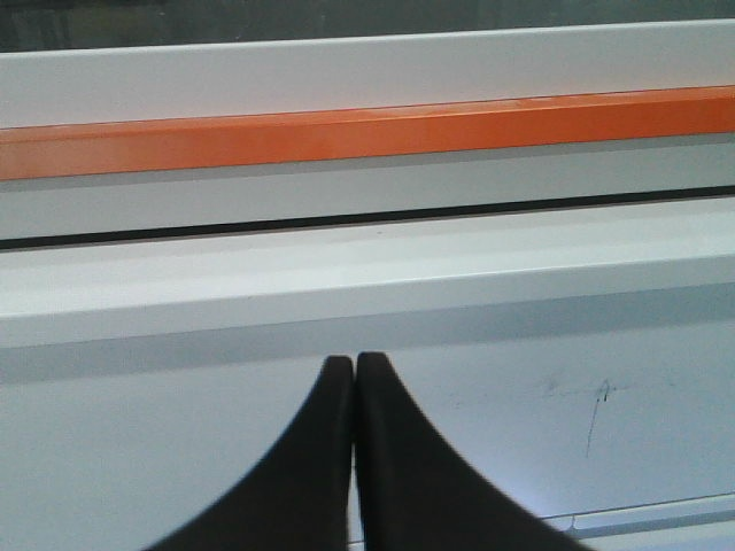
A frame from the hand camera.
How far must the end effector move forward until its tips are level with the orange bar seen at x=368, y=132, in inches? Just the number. 7.9
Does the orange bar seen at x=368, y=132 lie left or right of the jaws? right
